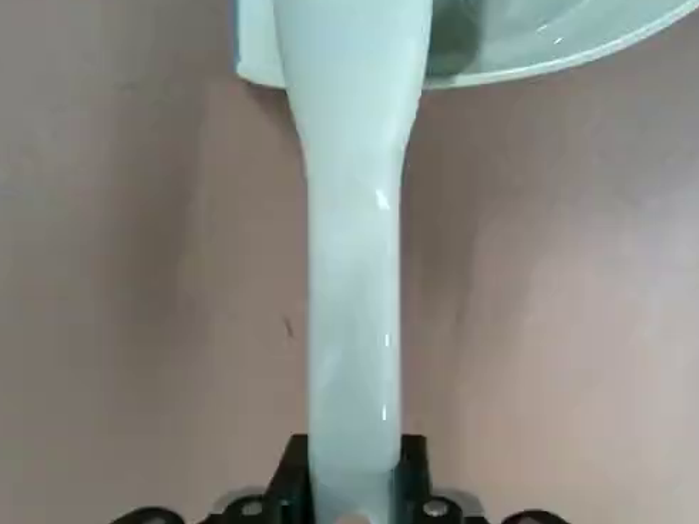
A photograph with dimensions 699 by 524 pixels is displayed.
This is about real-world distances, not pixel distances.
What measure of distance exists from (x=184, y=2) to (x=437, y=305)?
145mm

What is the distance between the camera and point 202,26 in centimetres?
19.5

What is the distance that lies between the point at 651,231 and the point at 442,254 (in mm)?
91

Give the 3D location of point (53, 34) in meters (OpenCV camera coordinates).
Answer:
(-0.097, -0.074, 0.191)

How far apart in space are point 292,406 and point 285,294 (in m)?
0.05

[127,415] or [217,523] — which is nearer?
[217,523]

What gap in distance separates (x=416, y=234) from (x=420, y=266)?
0.045 feet

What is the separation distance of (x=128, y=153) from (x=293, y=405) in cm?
11.8

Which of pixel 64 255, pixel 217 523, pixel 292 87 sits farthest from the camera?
pixel 64 255

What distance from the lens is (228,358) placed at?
9.00 inches

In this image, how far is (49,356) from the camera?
0.736 feet

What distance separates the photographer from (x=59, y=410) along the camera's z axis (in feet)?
0.76

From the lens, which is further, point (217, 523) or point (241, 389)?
point (241, 389)

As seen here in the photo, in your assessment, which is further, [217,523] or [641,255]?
[641,255]

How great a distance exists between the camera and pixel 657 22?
6.47 inches

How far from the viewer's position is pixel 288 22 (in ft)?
0.44

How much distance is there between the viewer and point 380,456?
13.3 centimetres

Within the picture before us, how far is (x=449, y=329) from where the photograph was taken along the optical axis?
0.23 metres

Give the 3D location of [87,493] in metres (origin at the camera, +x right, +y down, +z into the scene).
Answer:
(-0.114, 0.101, 0.243)

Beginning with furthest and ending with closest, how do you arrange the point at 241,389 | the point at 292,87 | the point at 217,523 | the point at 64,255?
1. the point at 241,389
2. the point at 64,255
3. the point at 292,87
4. the point at 217,523

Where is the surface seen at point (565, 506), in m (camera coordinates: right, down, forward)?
(0.107, 0.121, 0.260)

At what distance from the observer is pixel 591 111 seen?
212 mm

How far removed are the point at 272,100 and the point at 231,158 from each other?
0.085 feet
